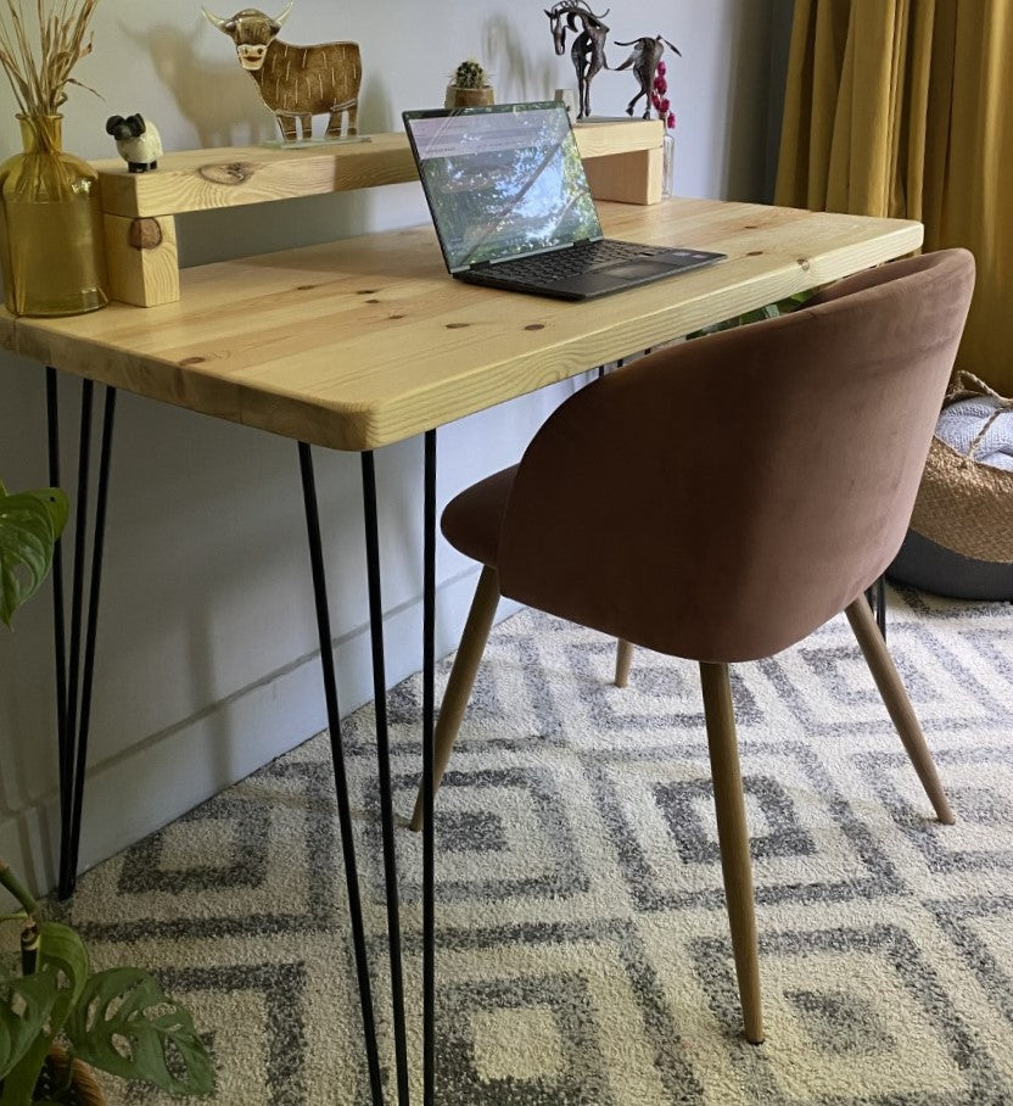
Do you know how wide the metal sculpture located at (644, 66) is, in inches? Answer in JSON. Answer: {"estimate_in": 3.8}
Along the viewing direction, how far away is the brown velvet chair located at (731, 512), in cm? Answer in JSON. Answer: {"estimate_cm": 194.0}
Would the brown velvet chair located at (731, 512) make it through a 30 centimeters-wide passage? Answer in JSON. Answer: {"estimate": false}
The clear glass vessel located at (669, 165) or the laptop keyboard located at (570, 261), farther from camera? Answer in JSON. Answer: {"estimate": "clear glass vessel"}
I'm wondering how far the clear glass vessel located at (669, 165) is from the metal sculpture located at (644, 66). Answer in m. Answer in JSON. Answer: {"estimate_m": 0.168}
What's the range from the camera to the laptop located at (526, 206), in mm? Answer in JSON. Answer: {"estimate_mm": 2233}
